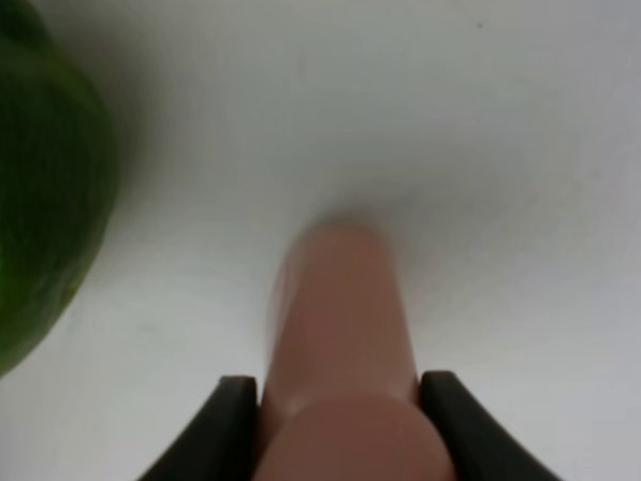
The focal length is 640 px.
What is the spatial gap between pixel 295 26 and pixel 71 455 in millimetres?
139

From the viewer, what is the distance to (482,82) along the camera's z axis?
16.0 cm

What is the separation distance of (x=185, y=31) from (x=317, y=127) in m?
0.04

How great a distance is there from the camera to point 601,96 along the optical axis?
0.16 meters

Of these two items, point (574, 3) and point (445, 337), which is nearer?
point (574, 3)

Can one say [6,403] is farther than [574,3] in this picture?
Yes

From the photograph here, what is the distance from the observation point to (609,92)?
0.524 ft

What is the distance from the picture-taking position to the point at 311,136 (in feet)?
0.54

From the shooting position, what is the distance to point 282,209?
0.17 metres

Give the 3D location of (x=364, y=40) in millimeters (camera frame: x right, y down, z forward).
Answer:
(11, -48, 157)

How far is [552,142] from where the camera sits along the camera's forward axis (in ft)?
0.54

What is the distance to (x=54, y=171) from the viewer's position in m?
0.11

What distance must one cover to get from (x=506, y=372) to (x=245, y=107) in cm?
10.2

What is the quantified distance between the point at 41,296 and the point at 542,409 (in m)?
0.14

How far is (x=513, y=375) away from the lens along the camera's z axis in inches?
7.19

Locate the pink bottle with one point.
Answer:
(344, 349)

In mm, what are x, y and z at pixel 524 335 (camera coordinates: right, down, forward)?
(56, 26, 179)

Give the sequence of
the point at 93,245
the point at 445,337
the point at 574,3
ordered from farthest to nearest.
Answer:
the point at 445,337 → the point at 574,3 → the point at 93,245
